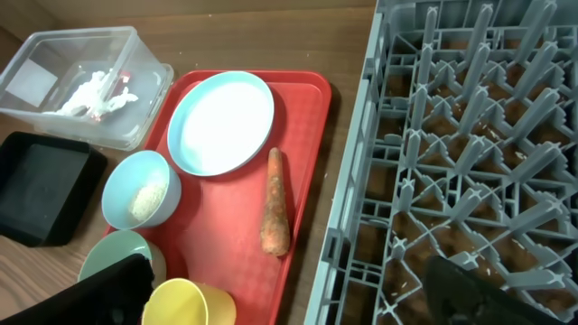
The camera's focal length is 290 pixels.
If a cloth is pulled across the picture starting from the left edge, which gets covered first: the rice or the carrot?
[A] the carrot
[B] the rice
[B] the rice
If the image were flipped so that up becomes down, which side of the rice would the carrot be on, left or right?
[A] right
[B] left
[A] right
